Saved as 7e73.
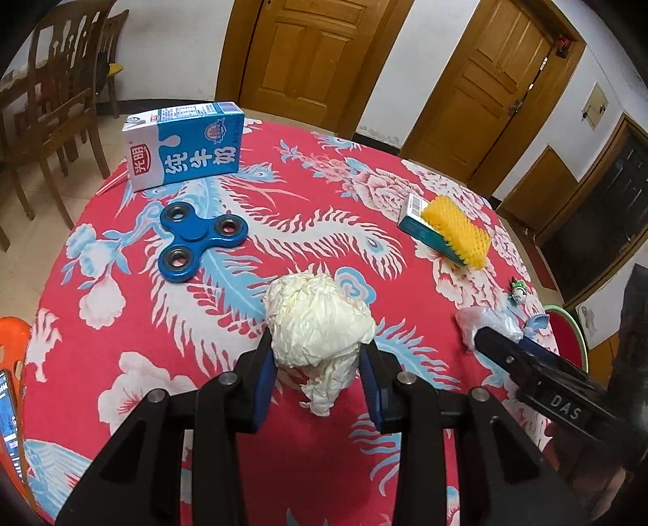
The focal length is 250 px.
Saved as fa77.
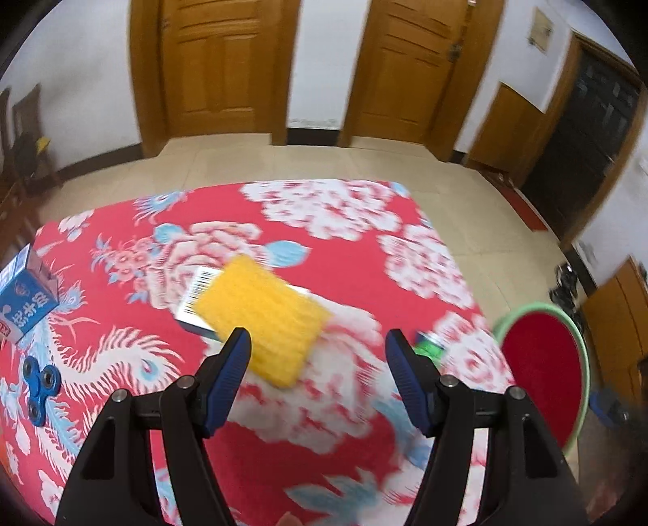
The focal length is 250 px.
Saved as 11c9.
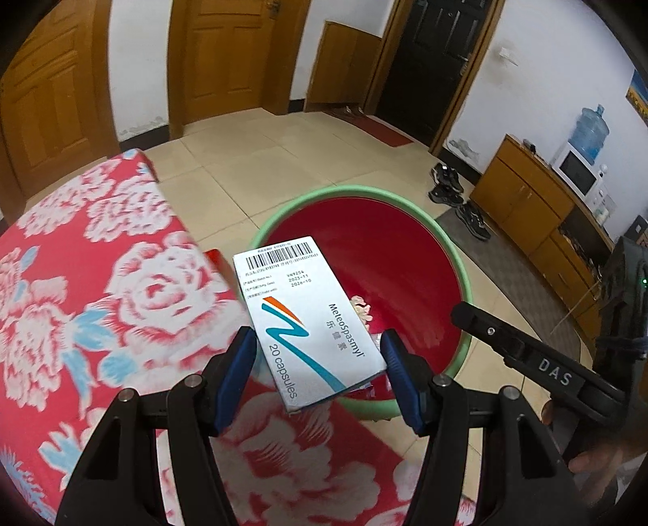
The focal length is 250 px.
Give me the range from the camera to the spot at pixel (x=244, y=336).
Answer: It's about 4.2 in away.
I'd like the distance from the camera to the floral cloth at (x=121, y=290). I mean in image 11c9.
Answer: Roughly 5.5 in from the viewpoint.
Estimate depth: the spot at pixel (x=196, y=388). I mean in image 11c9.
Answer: I'd say 2.7 in.
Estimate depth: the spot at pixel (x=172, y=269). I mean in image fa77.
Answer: Somewhere near 7.8 in.
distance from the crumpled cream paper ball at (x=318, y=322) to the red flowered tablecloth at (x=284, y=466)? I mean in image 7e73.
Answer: 3.4 in or so.
